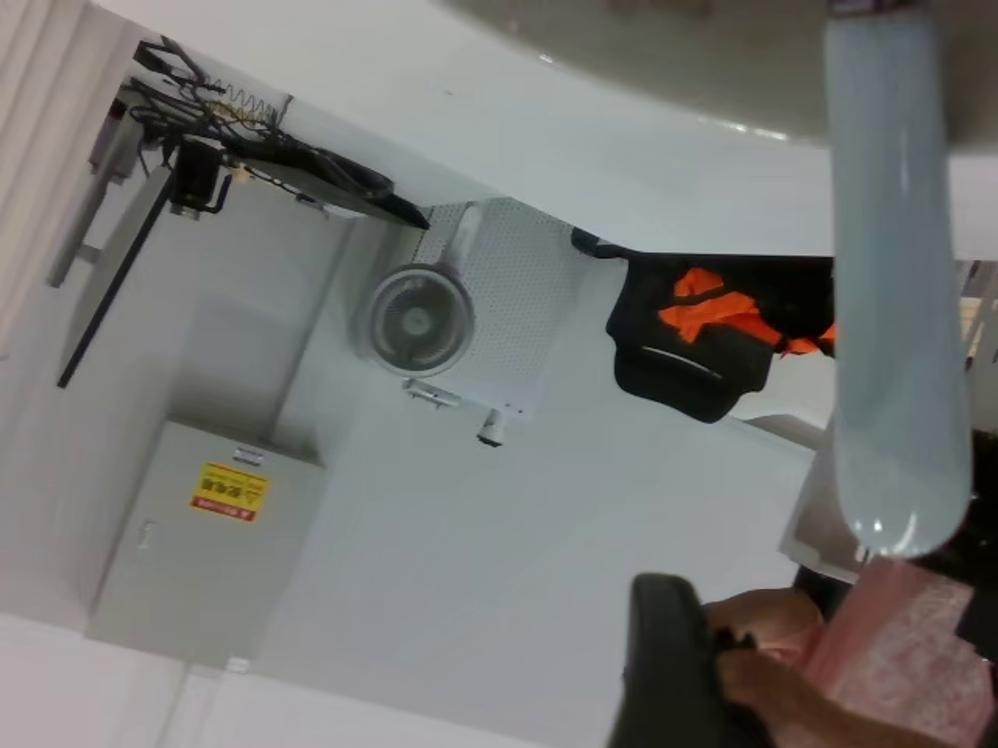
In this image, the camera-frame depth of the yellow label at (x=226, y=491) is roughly 2.42 metres.
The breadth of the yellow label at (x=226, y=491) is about 0.17 metres.
